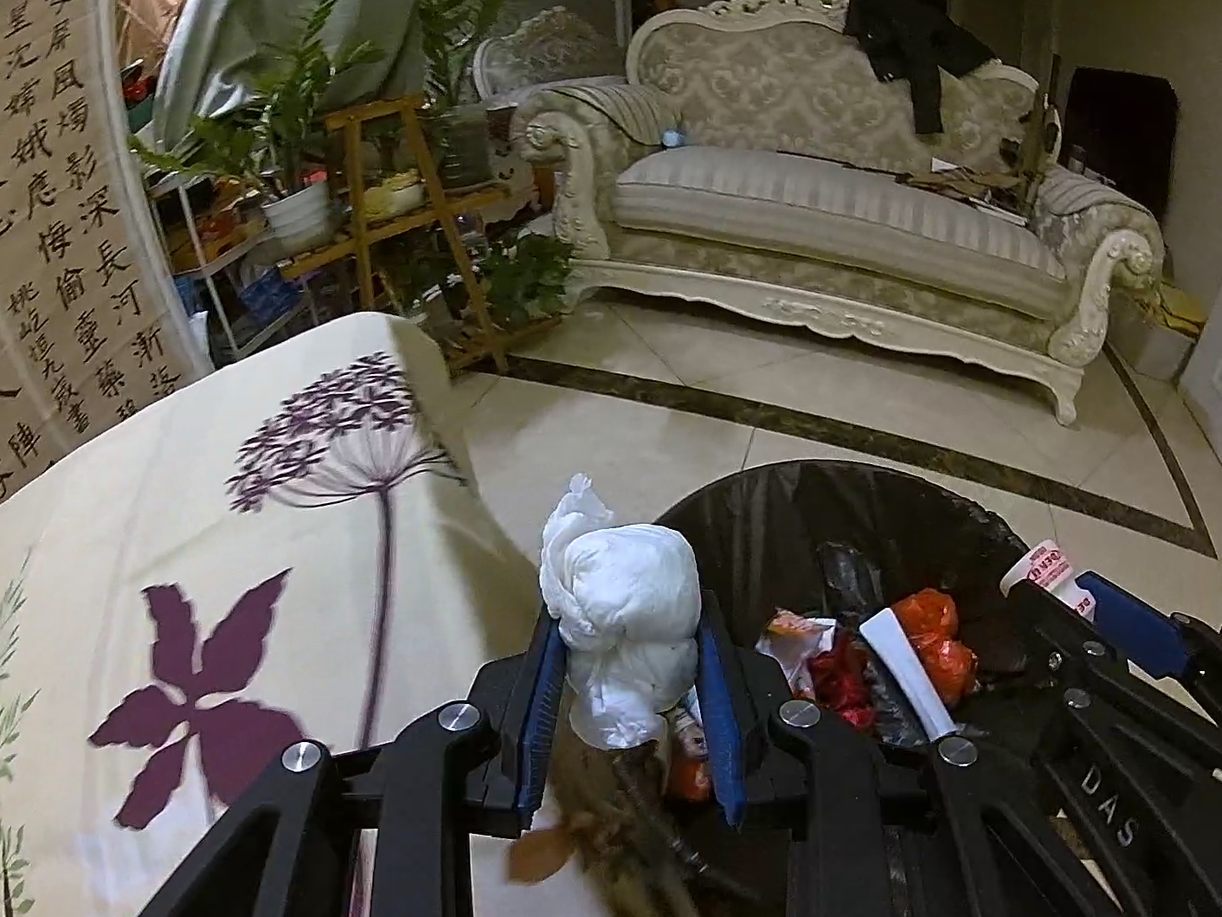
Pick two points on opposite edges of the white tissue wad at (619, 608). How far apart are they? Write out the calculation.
Actual size ≈ 2.9 cm
Endpoints: (557, 618), (699, 596)
Size in pixels = √((699 − 557)² + (618 − 596)²) = 144 px
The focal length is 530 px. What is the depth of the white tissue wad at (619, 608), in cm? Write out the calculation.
Distance = focal length × actual size / size in pixels = 530 × 2.9 / 144 = 10.7 cm
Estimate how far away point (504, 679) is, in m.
0.089
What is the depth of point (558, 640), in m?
0.104
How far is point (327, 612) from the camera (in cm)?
16.5
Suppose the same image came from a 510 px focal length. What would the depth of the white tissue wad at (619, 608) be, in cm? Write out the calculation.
Distance = focal length × actual size / size in pixels = 510 × 2.9 / 144 = 10.3 cm
